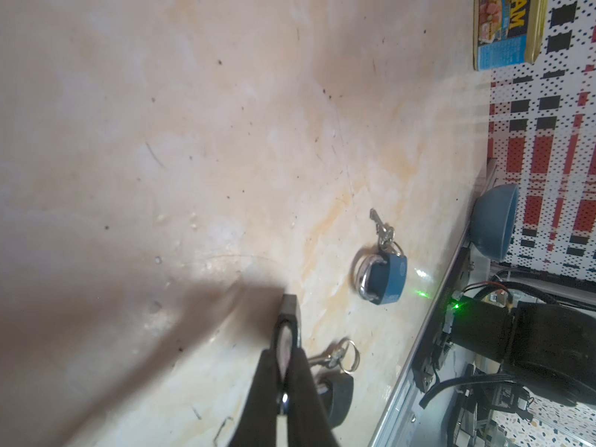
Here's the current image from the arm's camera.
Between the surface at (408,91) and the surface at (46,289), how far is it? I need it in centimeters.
22.8cm
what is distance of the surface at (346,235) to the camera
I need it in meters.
0.165m
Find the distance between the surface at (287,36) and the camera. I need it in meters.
0.106m
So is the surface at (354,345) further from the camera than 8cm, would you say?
yes
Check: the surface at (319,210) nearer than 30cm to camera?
yes
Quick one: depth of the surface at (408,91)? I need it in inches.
7.7in
